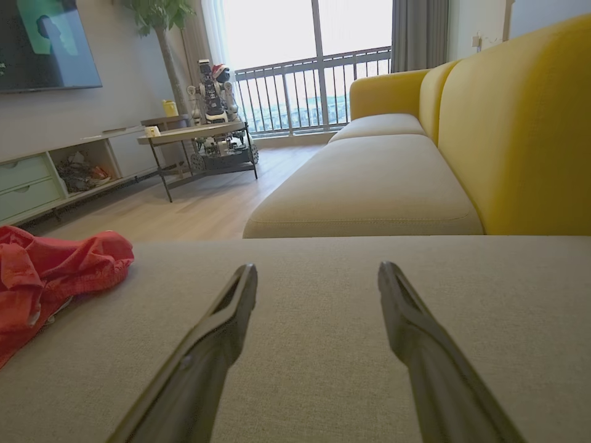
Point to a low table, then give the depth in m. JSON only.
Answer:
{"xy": [196, 131], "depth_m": 2.215}

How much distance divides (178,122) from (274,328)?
324.4 cm

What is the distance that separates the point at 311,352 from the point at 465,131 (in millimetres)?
880

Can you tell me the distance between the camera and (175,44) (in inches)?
144.66

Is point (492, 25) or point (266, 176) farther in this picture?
point (266, 176)

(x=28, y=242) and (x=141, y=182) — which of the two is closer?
(x=28, y=242)

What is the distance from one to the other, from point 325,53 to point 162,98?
1.956 m

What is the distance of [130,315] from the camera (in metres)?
0.372

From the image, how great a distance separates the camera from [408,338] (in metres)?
0.075

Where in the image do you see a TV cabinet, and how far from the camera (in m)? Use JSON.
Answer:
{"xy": [10, 184], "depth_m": 1.849}

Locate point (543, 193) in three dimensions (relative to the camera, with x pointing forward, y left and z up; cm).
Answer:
(51.0, -43.8, 5.1)

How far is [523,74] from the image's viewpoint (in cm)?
51.2

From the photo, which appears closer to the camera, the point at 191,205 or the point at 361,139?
the point at 361,139

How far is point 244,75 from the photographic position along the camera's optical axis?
415.5 centimetres

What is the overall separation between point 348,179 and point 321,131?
3.372 metres

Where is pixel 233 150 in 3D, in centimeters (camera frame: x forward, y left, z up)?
(322.9, 63.6, 72.5)

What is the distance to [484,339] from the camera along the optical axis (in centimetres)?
24.8

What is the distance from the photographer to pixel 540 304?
27.6 centimetres

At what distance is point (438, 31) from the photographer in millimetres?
3114
